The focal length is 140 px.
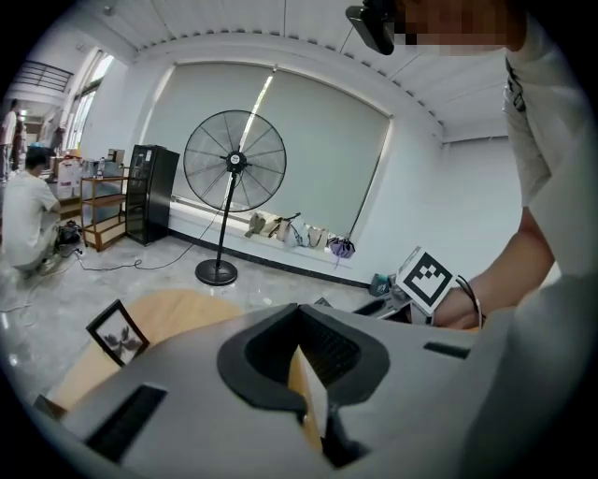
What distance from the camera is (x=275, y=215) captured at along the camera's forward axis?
180.2cm

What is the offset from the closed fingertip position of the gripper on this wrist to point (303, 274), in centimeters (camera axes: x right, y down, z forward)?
(4.3, 49.0, 174.4)

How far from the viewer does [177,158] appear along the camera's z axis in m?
1.209

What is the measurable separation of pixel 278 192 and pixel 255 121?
913 mm

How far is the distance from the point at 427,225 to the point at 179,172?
12.704 feet

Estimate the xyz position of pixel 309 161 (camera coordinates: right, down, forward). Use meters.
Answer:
(0.131, -0.929, 1.670)

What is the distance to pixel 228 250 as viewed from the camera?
5.425ft

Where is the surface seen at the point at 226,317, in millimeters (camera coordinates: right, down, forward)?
(-262, 300, 431)

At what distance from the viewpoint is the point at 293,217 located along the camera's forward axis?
65.66 inches

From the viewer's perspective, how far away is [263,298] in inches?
47.41

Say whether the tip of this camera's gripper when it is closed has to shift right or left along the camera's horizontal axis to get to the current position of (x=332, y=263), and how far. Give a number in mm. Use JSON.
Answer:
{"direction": "right", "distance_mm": 434}

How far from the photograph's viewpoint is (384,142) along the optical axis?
5.484ft

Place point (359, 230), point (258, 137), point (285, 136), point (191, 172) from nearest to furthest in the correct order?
point (191, 172), point (258, 137), point (285, 136), point (359, 230)

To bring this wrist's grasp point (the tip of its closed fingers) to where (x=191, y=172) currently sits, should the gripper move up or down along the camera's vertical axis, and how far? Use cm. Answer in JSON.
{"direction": "up", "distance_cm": 49.5}

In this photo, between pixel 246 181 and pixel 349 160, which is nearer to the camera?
pixel 246 181

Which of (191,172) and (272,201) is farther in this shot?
(272,201)

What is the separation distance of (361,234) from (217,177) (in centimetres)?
174.0

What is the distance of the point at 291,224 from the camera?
160.1 cm

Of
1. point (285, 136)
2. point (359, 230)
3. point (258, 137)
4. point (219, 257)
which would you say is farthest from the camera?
point (359, 230)

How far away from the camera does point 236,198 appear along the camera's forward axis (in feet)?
3.638

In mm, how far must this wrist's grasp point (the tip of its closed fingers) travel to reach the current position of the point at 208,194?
1160

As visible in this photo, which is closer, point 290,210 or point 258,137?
point 258,137

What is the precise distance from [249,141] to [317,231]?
122.9 centimetres

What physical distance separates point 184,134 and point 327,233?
2403mm

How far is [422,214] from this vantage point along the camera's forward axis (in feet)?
5.945

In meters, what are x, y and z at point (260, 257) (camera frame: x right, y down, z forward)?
(-0.495, 0.295, 1.724)

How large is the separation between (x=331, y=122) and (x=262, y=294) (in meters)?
2.215
